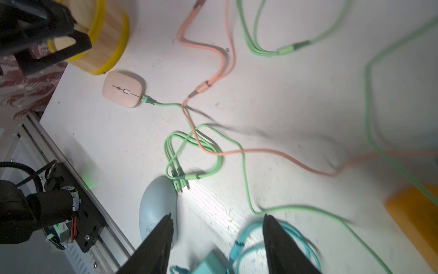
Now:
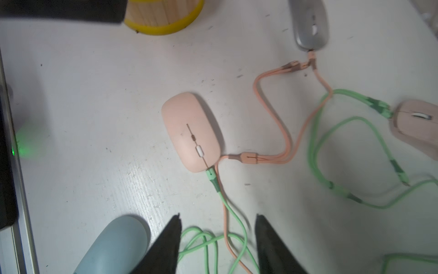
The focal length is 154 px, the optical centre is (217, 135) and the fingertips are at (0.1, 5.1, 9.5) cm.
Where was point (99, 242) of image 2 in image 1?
[143, 197]
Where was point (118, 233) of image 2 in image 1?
[151, 187]
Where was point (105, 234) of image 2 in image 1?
[145, 192]
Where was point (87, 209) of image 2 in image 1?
[135, 192]
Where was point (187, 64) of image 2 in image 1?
[139, 64]
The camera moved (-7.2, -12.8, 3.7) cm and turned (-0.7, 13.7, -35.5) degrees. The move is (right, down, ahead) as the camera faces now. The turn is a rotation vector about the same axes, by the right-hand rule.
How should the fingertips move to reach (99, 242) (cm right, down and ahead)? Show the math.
Same point in image 1: (143, 197)
Lens distortion: small
With the camera's turn undone = (143, 197) rotated by (0.7, -13.7, 35.5) degrees = (65, 129)
Parallax in y = 129 - 242 = -113 px
Pixels from centre = 129 - 135 = -6 px
Depth = (focal length * move down - pixels from centre * move ahead) / parallax = (154 * (-12.8) - (-6) * 3.7) / (-113) = (-1971.2 - (-22.2)) / (-113) = -1949 / (-113) = 17.2 cm
Right of the camera ≈ -13.2 cm
Down from the camera ≈ 11.2 cm
Offset = (right, down, depth) - fingertips = (-13.2, 11.2, 17.2) - (0.1, 5.1, 9.5) = (-13.3, 6.1, 7.7) cm
Is that point where the fingertips would close? no
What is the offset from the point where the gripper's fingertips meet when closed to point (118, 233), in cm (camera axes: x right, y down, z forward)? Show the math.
Same point in image 1: (151, 187)
Lens distortion: small
With the camera's turn undone = (151, 187) rotated by (0.7, -13.7, 35.5) degrees = (82, 125)
Parallax in y = 125 - 233 = -108 px
Pixels from centre = 125 - 135 = -10 px
Depth = (focal length * move down - pixels from centre * move ahead) / parallax = (154 * (-12.8) - (-10) * 3.7) / (-108) = (-1971.2 - (-37)) / (-108) = -1934.2 / (-108) = 17.9 cm
Right of the camera ≈ -11.6 cm
Down from the camera ≈ 10.6 cm
Offset = (right, down, depth) - fingertips = (-11.6, 10.6, 17.9) - (0.1, 5.1, 9.5) = (-11.7, 5.5, 8.4) cm
Is that point where the fingertips would close? no
